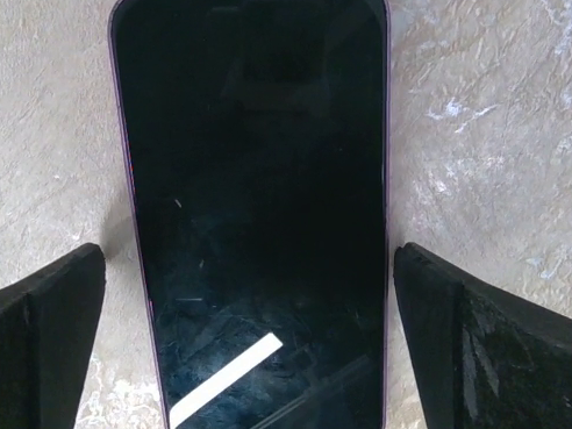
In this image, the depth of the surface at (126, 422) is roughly 174 mm.
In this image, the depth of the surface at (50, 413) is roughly 107 mm.
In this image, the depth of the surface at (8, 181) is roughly 144 mm.
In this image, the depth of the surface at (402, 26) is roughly 133 mm.
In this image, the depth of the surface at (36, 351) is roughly 99 mm.
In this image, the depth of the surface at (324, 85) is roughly 131 mm.
